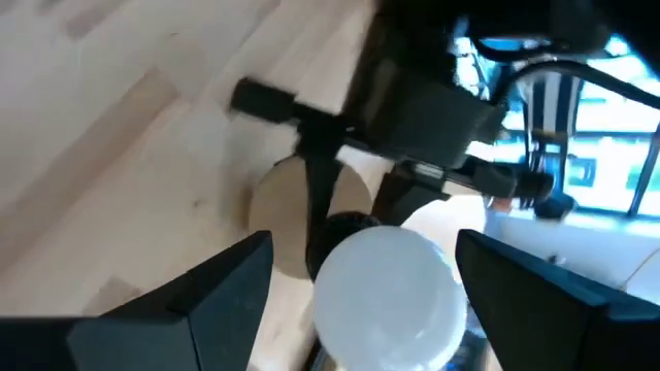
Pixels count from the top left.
Between the surface at x=234, y=109 and the surface at x=171, y=287, the lens is nearest to the surface at x=171, y=287.
Between the surface at x=37, y=62 and the surface at x=588, y=156, the lens is nearest to the surface at x=37, y=62.
Between the surface at x=526, y=163 and the surface at x=535, y=231, the lens is nearest to the surface at x=526, y=163.
The estimated depth of the surface at x=36, y=171 from the camera is 23.1 centimeters.
